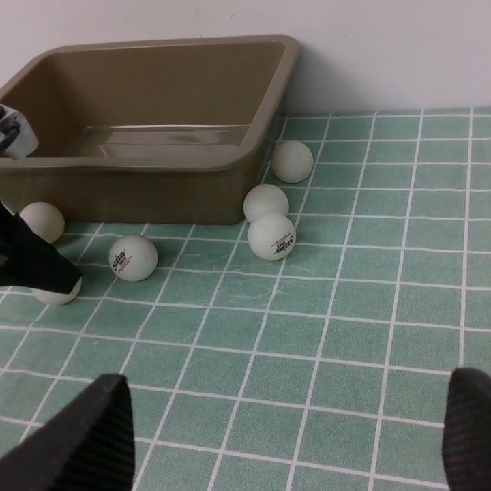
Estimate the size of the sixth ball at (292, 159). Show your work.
Physical span ~ 4.0 cm
Edges: (292, 140), (292, 183)
Span in pixels = 183 - 140 = 43 px
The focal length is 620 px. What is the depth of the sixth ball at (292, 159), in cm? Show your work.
Depth = focal length * physical span / span in pixels = 620 * 4.0 / 43 = 57.7 cm
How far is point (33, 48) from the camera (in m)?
0.724
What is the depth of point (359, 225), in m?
0.541
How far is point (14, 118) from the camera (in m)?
0.458
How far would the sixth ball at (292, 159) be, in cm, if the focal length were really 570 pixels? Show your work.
Depth = focal length * physical span / span in pixels = 570 * 4.0 / 43 = 53.0 cm
